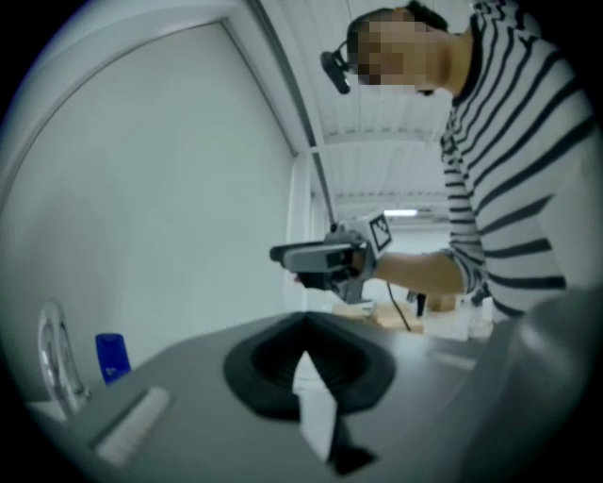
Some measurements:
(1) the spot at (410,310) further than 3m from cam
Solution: no
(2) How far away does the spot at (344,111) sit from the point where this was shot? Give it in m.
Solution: about 1.20m
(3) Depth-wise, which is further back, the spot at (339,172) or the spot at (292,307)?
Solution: the spot at (339,172)
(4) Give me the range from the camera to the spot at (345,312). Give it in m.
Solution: about 1.76m
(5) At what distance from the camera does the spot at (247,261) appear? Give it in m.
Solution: about 0.75m
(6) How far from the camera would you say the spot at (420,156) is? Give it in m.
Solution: about 1.51m
